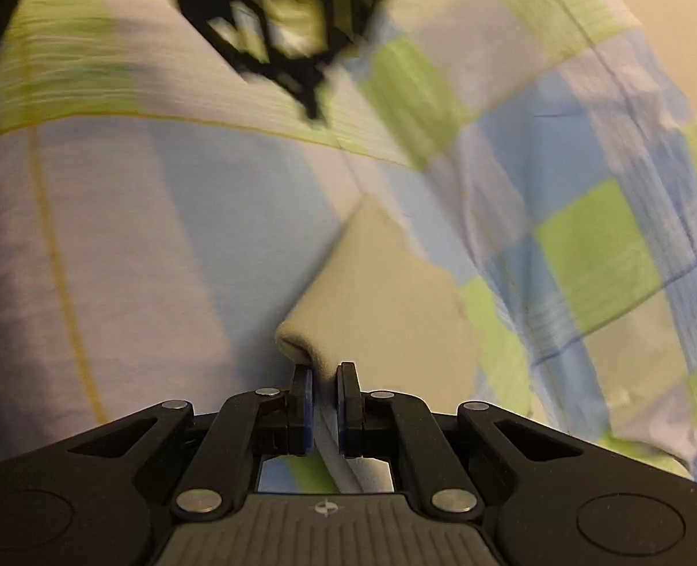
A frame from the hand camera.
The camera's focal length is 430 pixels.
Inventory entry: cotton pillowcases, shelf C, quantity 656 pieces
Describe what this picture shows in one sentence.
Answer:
A black two-fingered gripper pinches a piece of cream fabric above a patchwork-patterned cloth in blue, green and pale tones.
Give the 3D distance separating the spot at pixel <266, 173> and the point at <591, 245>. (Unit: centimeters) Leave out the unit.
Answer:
44.5
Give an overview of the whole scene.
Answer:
A black gripper reaches in from the bottom edge and holds a fold of plain cream cloth between its fingers. Behind it is a large fabric patterned with blue, green and pale blocks and a few yellow lines. A blurry black object with openings in it hangs into view at the top.
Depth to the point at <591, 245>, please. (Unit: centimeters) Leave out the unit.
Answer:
50.8
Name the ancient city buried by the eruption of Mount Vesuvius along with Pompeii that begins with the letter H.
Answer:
Herculaneum
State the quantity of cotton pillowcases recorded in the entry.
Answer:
The entry records 656 pieces.
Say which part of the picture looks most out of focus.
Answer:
The dark object at the top
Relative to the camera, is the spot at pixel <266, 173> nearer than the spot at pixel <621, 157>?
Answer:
yes
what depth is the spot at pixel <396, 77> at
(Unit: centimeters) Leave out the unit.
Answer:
55.8
